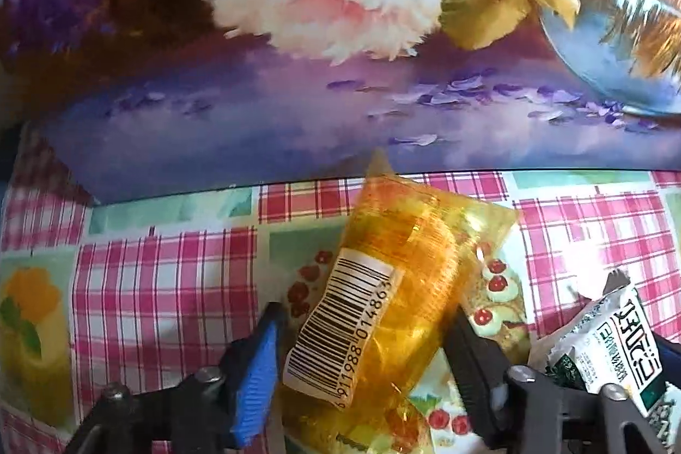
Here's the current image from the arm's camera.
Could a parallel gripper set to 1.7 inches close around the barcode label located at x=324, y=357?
Yes.
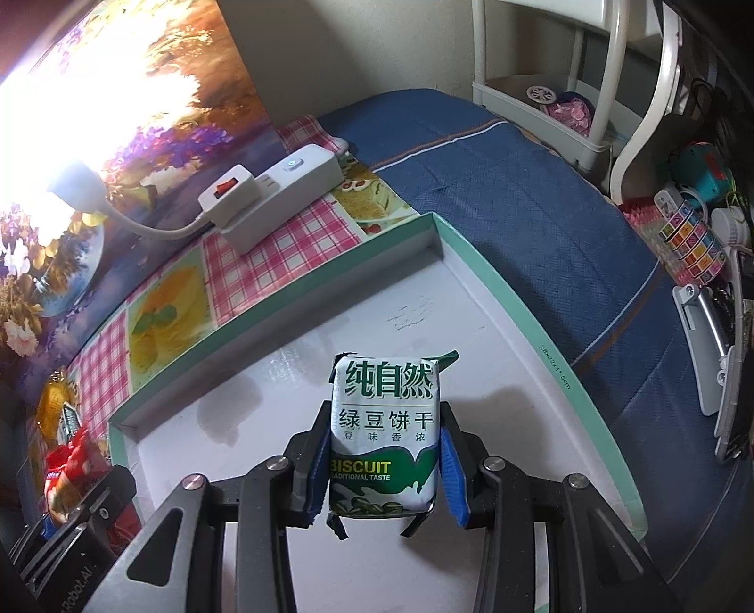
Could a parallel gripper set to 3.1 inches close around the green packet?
Yes.
